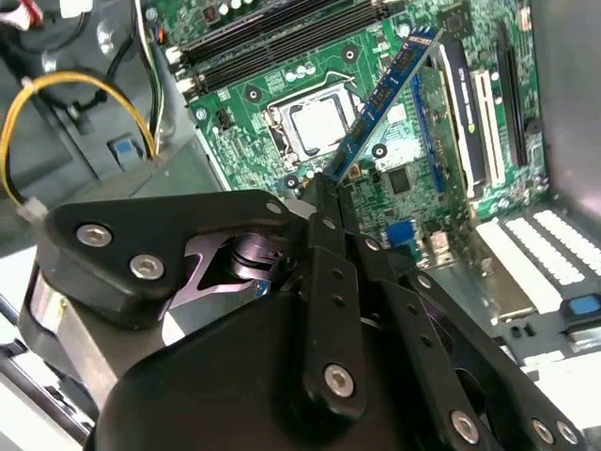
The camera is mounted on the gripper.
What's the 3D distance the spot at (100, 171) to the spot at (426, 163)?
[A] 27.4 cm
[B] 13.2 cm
[A] 27.4 cm
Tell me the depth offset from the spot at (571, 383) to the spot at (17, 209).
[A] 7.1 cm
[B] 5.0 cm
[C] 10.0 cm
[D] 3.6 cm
[B] 5.0 cm
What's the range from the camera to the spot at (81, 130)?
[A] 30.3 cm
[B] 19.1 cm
[A] 30.3 cm
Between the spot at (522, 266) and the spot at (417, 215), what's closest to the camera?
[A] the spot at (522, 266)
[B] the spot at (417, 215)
[A] the spot at (522, 266)
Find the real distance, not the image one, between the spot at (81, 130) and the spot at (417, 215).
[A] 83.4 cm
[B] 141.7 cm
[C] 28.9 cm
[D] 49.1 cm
[C] 28.9 cm
